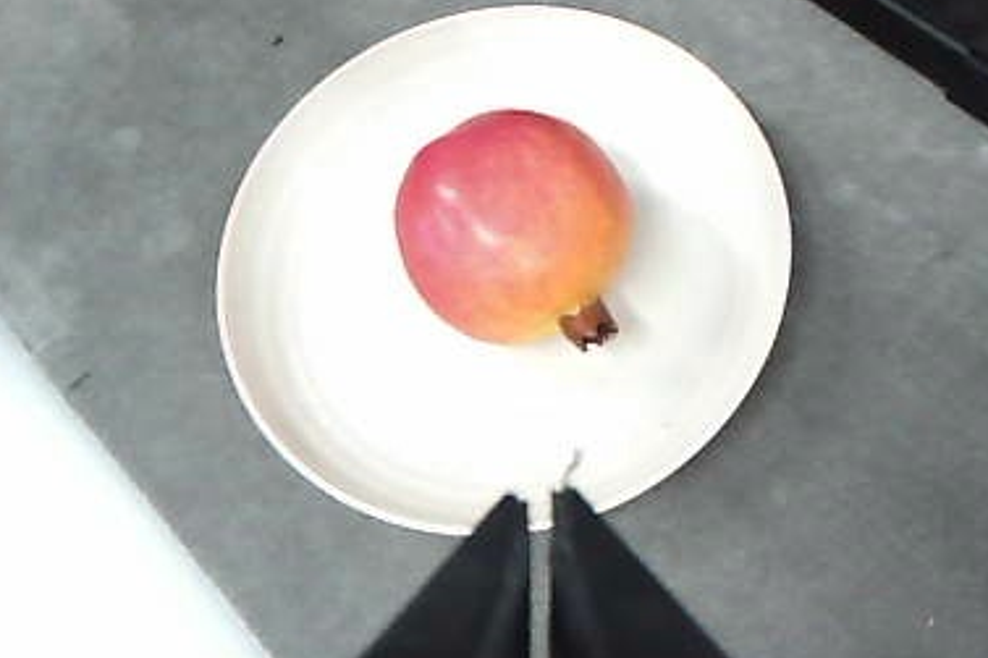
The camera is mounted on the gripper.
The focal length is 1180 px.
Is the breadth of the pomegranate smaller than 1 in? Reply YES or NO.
NO
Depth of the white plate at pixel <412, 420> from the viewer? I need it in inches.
16.1 in
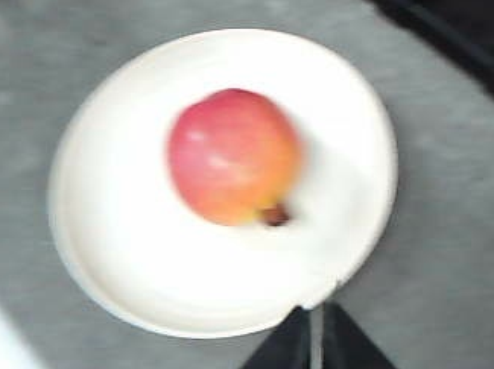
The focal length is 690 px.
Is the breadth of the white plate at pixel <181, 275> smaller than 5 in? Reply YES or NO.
NO
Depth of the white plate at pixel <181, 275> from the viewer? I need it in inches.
15.8 in
